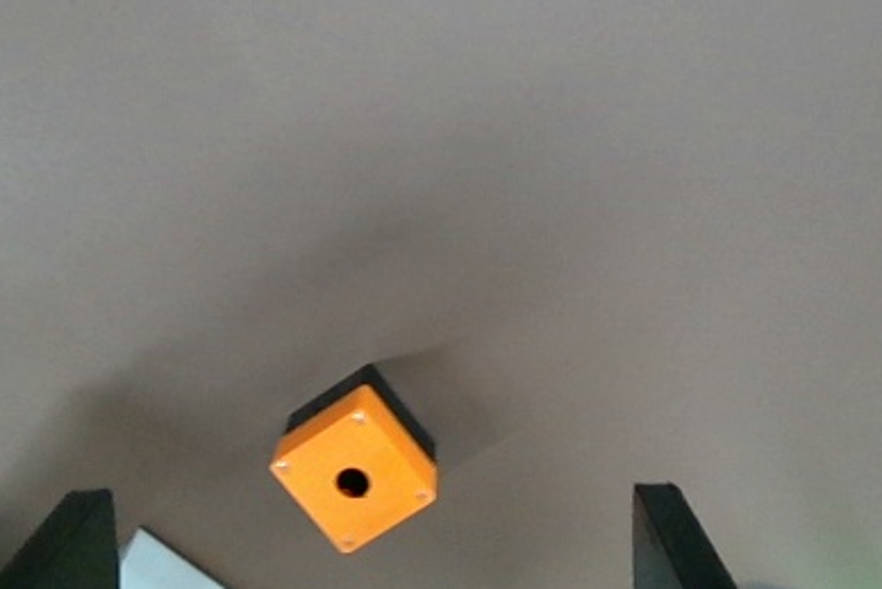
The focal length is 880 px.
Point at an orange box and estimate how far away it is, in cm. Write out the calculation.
Position in the image: (353, 458)
Opposite edges: (302, 507), (412, 419)
Size in the image = √((412 - 302)² + (507 - 419)²) = 141 px
Actual size ≈ 8.6 cm
Depth = focal length × actual size / size in the image = 880 × 8.6 / 141 = 53.7 cm
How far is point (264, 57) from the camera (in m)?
0.536
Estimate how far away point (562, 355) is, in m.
0.577
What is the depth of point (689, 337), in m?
0.571
